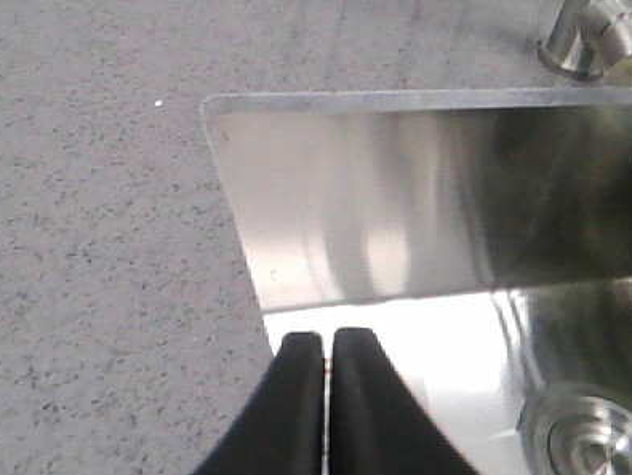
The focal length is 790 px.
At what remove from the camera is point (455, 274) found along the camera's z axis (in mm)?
675

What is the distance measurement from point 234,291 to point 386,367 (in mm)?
276

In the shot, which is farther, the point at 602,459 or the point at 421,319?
the point at 421,319

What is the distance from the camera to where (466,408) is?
0.609 metres

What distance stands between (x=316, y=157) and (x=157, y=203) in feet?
0.531

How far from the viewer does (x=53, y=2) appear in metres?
0.555

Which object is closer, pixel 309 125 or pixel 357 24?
pixel 309 125

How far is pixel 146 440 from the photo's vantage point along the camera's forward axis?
0.310 meters

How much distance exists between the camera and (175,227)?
401 millimetres

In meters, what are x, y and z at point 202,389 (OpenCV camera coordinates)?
(-0.047, 0.062, 0.331)

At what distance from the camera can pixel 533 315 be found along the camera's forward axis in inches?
27.22

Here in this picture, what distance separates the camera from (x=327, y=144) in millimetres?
542

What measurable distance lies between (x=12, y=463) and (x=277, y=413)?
239 mm

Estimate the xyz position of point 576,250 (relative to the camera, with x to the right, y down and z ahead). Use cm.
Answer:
(23.1, 1.1, 70.2)

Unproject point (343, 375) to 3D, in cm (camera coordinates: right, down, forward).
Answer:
(0.3, 1.7, 10.1)

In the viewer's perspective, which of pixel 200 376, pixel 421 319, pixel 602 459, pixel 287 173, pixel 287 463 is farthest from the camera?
pixel 421 319

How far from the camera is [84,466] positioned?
11.78 inches

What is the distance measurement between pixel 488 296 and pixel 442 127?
197 mm

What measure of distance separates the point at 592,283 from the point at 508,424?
191 millimetres

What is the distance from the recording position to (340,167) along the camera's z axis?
0.558 meters

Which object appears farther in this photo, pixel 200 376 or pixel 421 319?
pixel 421 319

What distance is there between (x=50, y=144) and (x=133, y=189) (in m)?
0.058

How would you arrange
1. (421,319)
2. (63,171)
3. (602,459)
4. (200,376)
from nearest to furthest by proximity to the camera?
1. (200,376)
2. (63,171)
3. (602,459)
4. (421,319)
